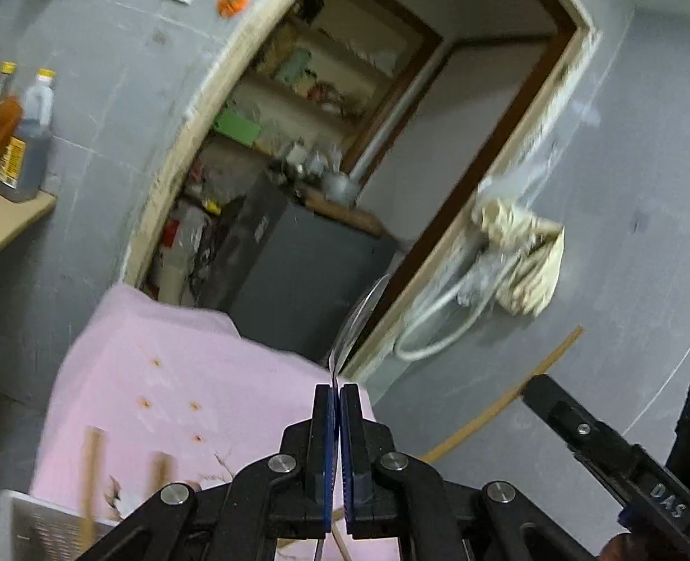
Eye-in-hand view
What's the camera depth reading for the point at column 405, row 176?
155.3 cm
What's the camera depth reading for the point at column 72, row 144?
49.0 cm
What's the camera depth reading for the point at column 556, row 426?
13.5 cm
What's the camera depth reading for the point at column 298, row 305?
128.6 cm
What's the camera depth reading for the point at column 470, row 218?
88.5 cm
What's the camera depth reading for the point at column 104, row 230?
60.3 cm
